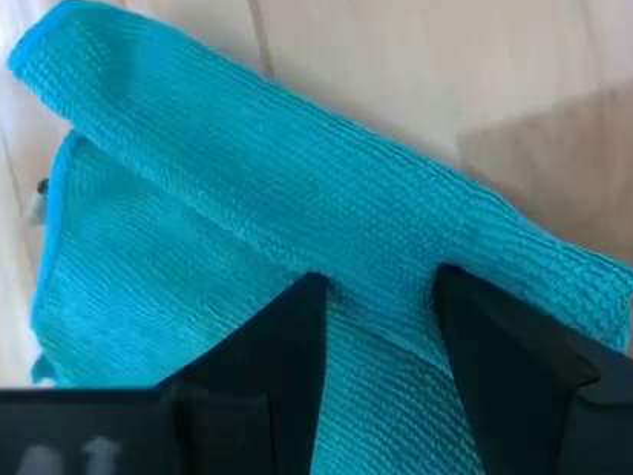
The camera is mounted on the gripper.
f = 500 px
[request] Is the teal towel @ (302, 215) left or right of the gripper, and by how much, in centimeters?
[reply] Left 1.7 centimeters
